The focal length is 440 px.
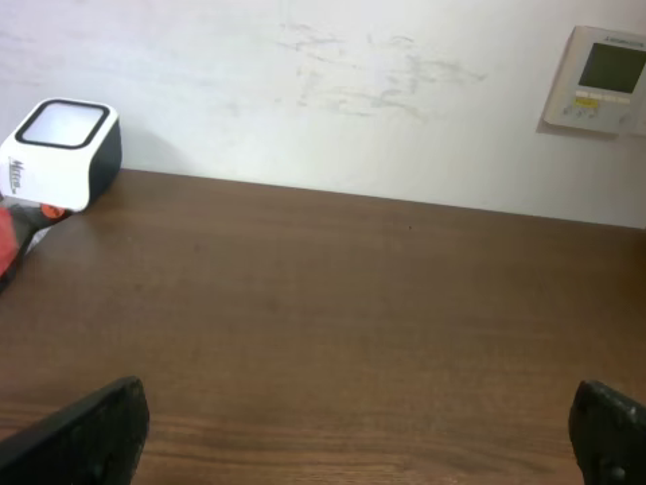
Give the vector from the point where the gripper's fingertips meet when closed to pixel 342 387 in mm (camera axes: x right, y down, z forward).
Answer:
(8, 72, 226)

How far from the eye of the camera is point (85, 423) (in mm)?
78

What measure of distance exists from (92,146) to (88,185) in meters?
0.044

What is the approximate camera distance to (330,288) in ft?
1.402

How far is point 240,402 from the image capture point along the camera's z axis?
0.984ft

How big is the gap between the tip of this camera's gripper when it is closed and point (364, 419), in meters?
0.222

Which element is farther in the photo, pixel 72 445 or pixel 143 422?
pixel 143 422

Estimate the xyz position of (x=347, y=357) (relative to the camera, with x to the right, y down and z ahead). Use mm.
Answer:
(21, 92, 348)

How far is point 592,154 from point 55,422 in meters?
0.725

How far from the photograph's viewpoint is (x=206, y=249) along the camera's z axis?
1.515 ft

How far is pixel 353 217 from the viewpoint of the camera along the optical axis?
57.2cm

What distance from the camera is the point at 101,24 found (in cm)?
53.2

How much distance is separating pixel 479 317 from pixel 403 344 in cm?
9.9

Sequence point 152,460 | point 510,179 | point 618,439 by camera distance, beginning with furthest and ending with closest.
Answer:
point 510,179 → point 152,460 → point 618,439

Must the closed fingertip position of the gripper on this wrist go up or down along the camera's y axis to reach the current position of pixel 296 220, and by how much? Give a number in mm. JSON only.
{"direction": "up", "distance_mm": 62}

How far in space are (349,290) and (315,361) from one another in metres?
0.105

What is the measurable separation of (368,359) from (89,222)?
1.086 feet

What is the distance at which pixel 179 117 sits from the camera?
58.6 centimetres

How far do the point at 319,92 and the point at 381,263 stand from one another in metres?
0.247

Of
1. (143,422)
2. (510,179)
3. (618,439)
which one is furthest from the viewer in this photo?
(510,179)

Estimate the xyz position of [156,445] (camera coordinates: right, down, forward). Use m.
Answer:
(-0.098, 0.120, 0.267)

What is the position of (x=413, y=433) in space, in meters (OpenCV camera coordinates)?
(0.062, 0.129, 0.292)

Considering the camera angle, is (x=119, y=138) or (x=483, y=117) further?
(x=483, y=117)

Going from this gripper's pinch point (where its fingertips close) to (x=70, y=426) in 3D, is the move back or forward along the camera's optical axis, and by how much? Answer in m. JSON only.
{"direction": "back", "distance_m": 0.020}

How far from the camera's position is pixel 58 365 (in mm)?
311

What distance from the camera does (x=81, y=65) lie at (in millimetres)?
553
